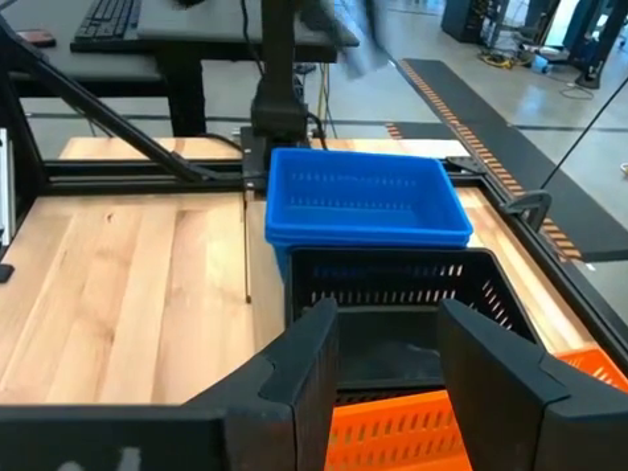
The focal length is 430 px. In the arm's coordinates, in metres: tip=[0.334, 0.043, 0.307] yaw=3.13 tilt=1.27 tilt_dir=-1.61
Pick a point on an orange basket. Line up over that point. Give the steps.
Orange basket: at (422, 430)
Going straight down, the gripper lands: below the picture
Offset right in the picture ≈ 0.041 m
Offset up in the picture ≈ 0.041 m
Picture right, in the arm's axes = (cos(yaw), sin(yaw)) = (cos(3.13), sin(3.13)) = (-1.000, 0.012)
Picture up, in the arm's axes = (-sin(yaw), cos(yaw)) = (-0.012, -1.000)
Move = offset right * picture right + offset up * picture up = 0.041 * (-1.000, 0.012) + 0.041 * (-0.012, -1.000) = (-0.041, -0.041) m
New position = tip + move = (0.334, 0.043) + (-0.041, -0.041) = (0.293, 0.002) m
Length of the move = sqrt((-0.041)^2 + (-0.041)^2) = 0.058 m
Lined up before moving (within 0.02 m)? 0.058 >= 0.02, so no
